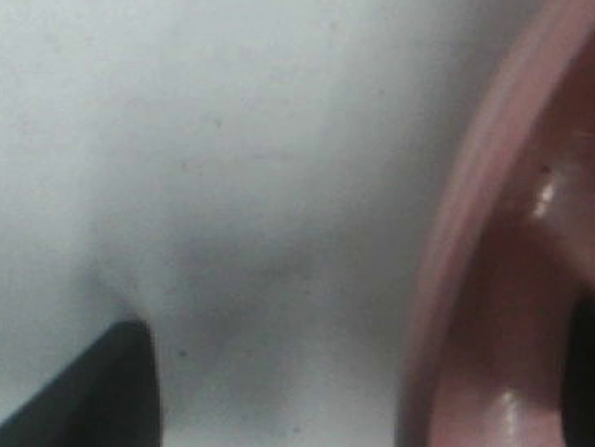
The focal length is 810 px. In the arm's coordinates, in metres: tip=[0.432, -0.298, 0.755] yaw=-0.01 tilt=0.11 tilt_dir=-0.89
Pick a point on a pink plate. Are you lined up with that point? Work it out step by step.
Pink plate: pixel (442, 256)
Going straight down, the gripper lands at: (347, 372)
Error right in the picture: about 0.011 m
Error up in the picture: about 0.023 m
Picture right, in the arm's axes = (cos(yaw), sin(yaw)) = (cos(-0.01), sin(-0.01)) = (1.000, -0.010)
Picture up, in the arm's axes = (-sin(yaw), cos(yaw)) = (0.010, 1.000)
Move = error right * picture right + error up * picture up = 0.011 * (1.000, -0.010) + 0.023 * (0.010, 1.000) = (0.011, 0.023) m
New position = tip + move = (0.432, -0.298) + (0.011, 0.023) = (0.443, -0.275) m
Distance to move = sqrt(0.011^2 + 0.023^2) = 0.025 m
Lined up (within 0.02 m)? 0.025 >= 0.02, so no
